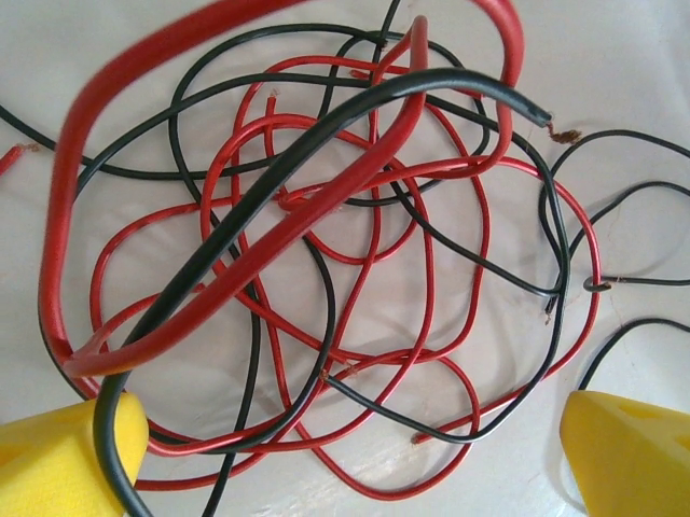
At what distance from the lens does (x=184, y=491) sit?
0.506ft

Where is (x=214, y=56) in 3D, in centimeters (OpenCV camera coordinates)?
(-5.4, -8.3, 17.3)

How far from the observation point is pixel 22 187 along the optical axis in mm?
146

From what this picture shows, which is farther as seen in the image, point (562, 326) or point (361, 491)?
point (562, 326)

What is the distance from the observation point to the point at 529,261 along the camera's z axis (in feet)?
0.722

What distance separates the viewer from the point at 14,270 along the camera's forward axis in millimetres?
143

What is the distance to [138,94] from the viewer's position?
162mm

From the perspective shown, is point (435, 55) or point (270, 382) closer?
point (270, 382)

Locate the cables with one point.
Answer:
(322,196)

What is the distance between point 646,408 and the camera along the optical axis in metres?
0.080

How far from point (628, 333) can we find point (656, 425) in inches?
7.82

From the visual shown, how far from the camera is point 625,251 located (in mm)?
245

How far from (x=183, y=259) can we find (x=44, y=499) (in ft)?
0.343

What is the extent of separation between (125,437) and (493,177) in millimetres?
194

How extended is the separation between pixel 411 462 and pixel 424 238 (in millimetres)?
100

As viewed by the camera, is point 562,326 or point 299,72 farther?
point 562,326

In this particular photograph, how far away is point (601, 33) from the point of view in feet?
0.843

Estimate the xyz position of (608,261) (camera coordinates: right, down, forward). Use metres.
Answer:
(0.150, 0.002, 0.240)
